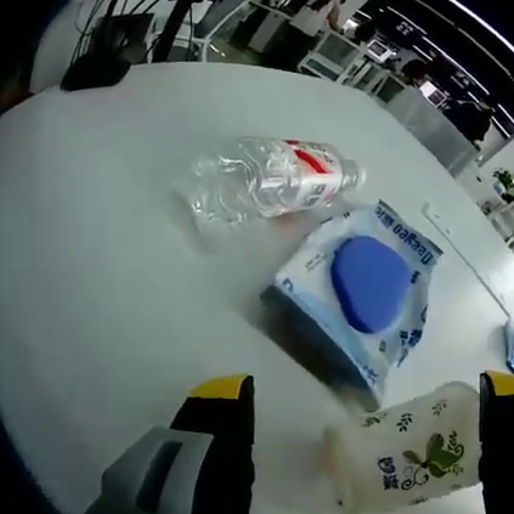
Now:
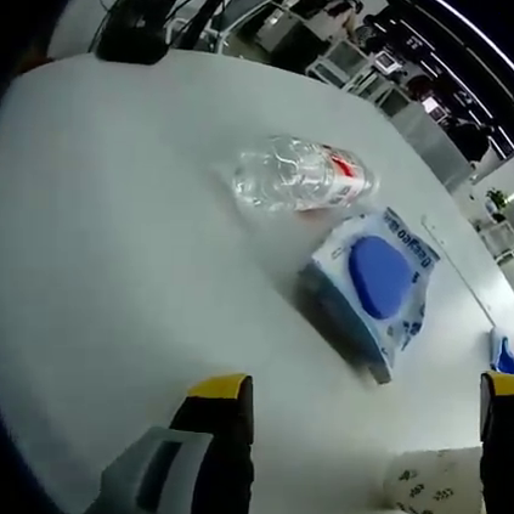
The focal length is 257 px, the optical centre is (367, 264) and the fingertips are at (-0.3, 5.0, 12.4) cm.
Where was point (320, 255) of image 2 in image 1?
[290, 270]
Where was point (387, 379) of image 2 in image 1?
[375, 408]
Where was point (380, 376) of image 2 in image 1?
[368, 404]
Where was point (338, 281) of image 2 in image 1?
[314, 297]
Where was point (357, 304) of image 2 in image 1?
[340, 321]
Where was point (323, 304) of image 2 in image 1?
[294, 327]
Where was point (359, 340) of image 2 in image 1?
[339, 366]
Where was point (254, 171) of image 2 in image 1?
[209, 183]
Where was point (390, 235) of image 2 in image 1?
[384, 231]
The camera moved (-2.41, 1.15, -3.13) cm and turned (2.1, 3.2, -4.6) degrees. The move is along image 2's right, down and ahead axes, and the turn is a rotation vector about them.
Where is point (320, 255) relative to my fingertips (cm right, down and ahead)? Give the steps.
Same point in image 1: (290, 270)
Lens distortion: small
Without the rotation = (290, 270) rotated by (-2.1, -3.2, 4.6) degrees = (273, 273)
Disparity in x = 273 - 320 = -47 px
Pixels from centre = 273 - 367 = -94 px
Depth = (focal length * move right - pixels from centre * move ahead) / disparity = (257 * (-2.41) - (-94) * (-3.13)) / (-47) = (-619.37 - 294.22) / (-47) = -913.59 / (-47) = 19.4 cm
Right of the camera = (x - centre x) * depth / focal length = (320 - 367) * 19.4 / 257 = -3.5 cm
Down from the camera = (y - centre y) * depth / focal length = (255 - 264) * 19.4 / 257 = -0.7 cm
From the fingertips = (right, down, depth) - fingertips = (-3.5, -0.7, 19.4) - (-0.3, 5.0, 12.4) = (-3.2, -5.7, 7.0) cm
Would the fingertips close on that exact spot? no
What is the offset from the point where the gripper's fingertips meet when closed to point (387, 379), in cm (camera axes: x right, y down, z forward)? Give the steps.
Same point in image 1: (375, 408)
Lens distortion: too large to triangulate
Estimated depth ~ 16.9 cm
Right of the camera ~ 1.4 cm
Down from the camera ~ 8.1 cm
From the fingertips = (right, down, depth) - fingertips = (1.4, 8.1, 16.9) - (-0.3, 5.0, 12.4) = (1.7, 3.1, 4.5) cm
Would the fingertips close on that exact spot? no
